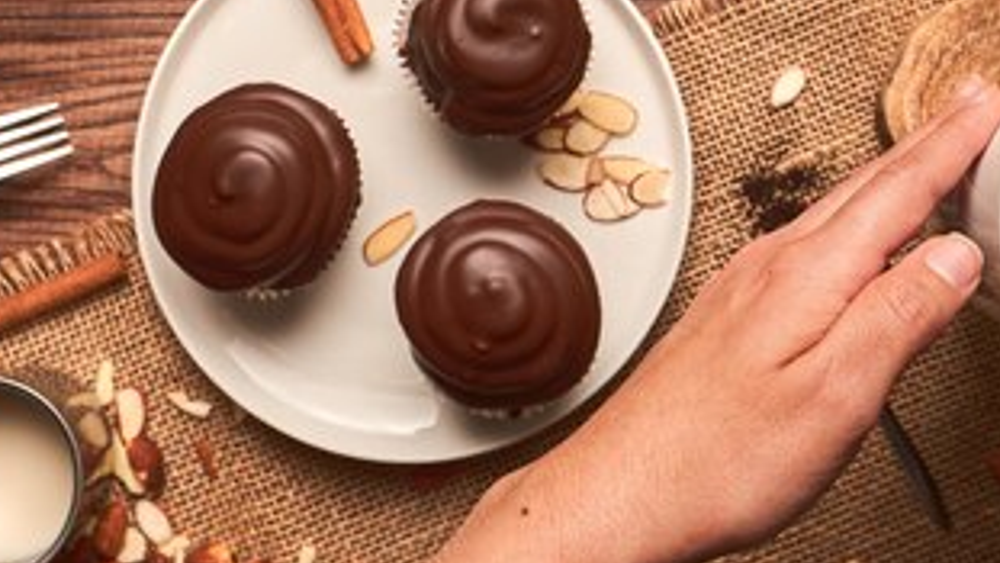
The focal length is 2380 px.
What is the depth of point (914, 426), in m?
0.791
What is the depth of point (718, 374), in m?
0.648
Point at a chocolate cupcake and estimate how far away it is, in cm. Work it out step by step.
Pixel: (255, 191)
Edge pixels: (194, 278), (319, 104)
Apparent size = sqrt((319 - 194)^2 + (278 - 104)^2) = 214 px
Physical size: about 6.8 cm
Distance = focal length * physical size / apparent size = 2380 * 6.8 / 214 = 75.6 cm
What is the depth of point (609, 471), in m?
0.663
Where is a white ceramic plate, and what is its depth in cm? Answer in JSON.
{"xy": [413, 168], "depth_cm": 79.9}
